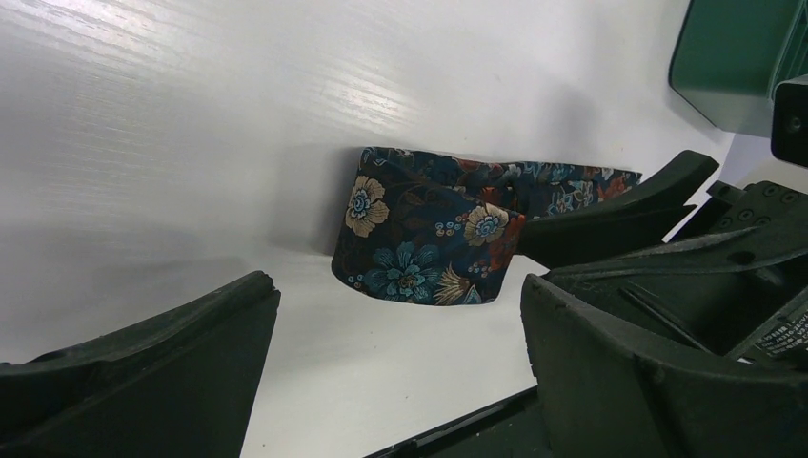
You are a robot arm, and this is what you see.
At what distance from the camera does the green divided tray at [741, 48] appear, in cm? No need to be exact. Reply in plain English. Roughly 36 cm from the viewpoint.
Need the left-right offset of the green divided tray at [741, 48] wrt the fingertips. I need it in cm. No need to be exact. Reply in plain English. Maybe 29 cm to the right.
